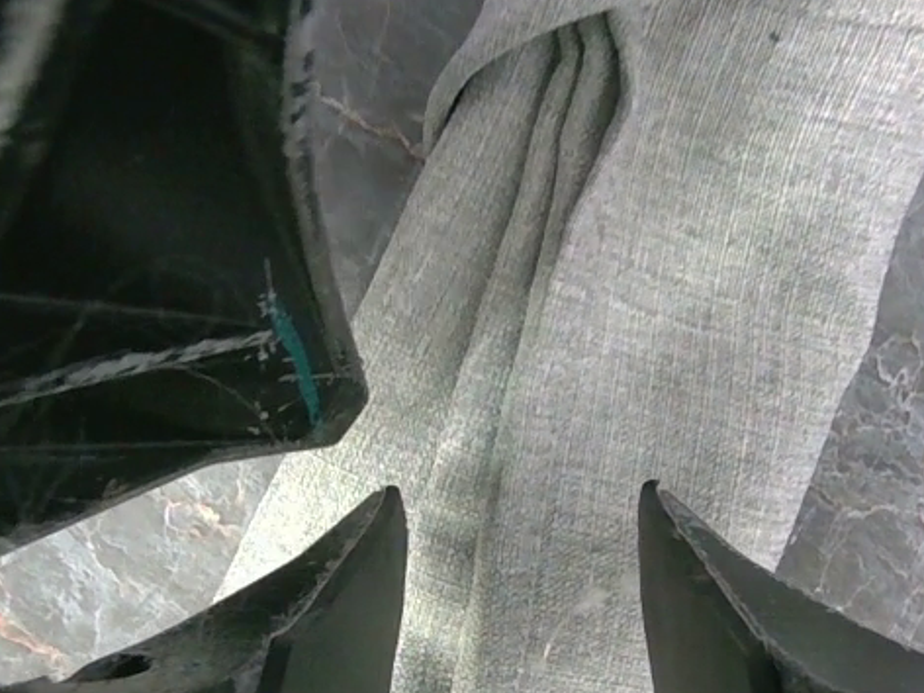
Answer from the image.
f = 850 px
In this image, the cloth located at 692,96 sits on the gripper's right.
The forward distance from the fingertips along the gripper's axis to the cloth located at 692,96 is 6.2 cm.
